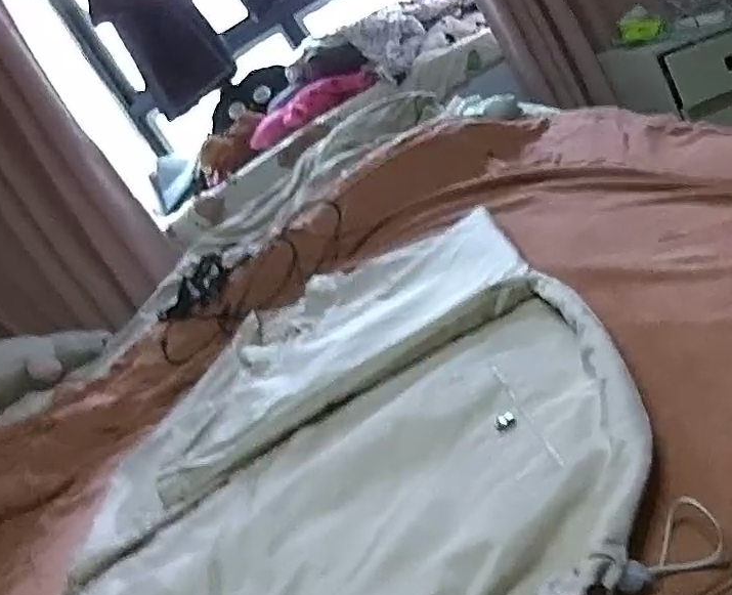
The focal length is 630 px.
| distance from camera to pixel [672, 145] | 69.7 cm |
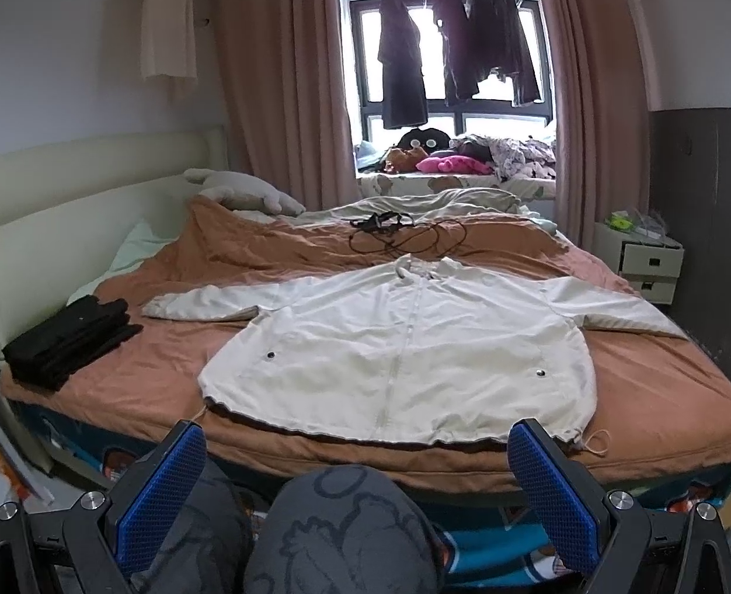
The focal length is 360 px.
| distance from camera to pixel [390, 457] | 39.6 cm |
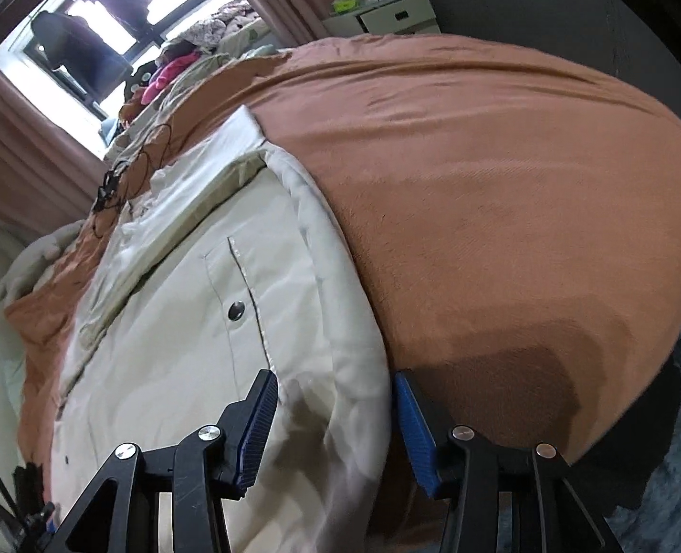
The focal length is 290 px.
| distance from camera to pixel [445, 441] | 7.0 cm |
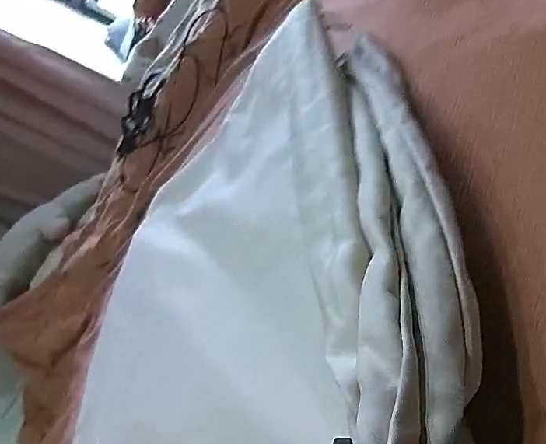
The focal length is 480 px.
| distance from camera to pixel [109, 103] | 167.9 cm |
